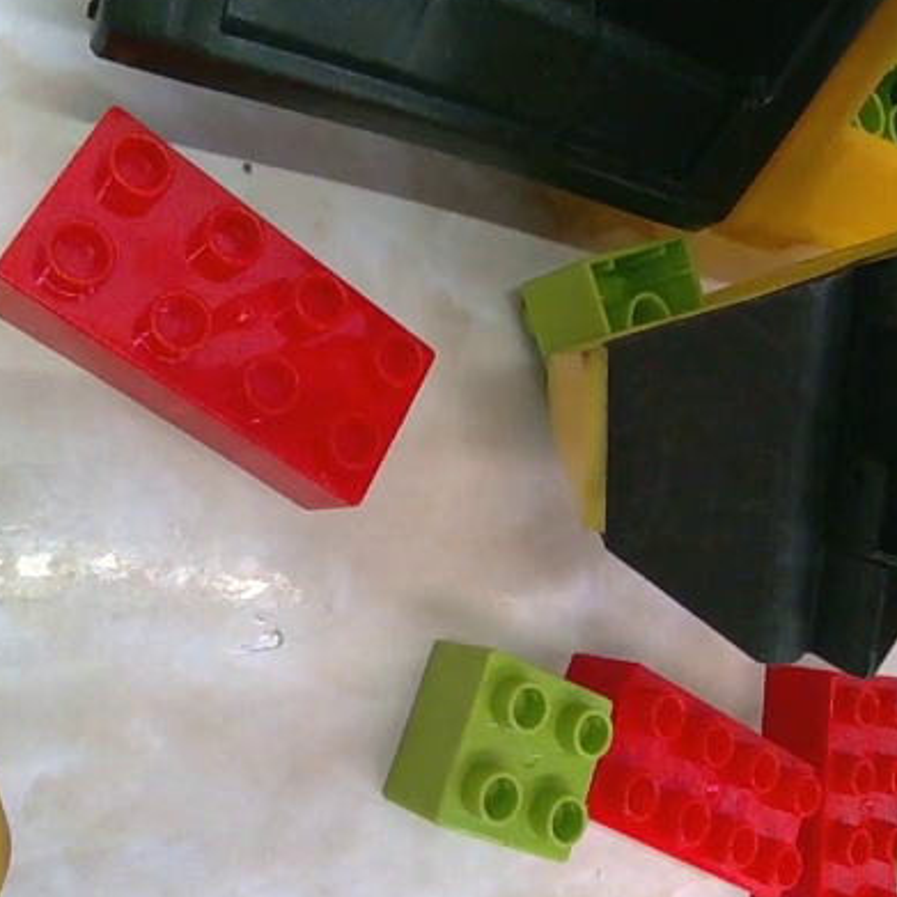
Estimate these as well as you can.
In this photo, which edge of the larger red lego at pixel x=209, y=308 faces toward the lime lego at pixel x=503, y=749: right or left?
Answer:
right
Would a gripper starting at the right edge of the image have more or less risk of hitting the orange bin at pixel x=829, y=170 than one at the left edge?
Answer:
more
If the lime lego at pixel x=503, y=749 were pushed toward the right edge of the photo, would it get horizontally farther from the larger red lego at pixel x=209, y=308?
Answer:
yes
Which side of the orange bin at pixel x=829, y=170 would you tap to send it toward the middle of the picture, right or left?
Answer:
right
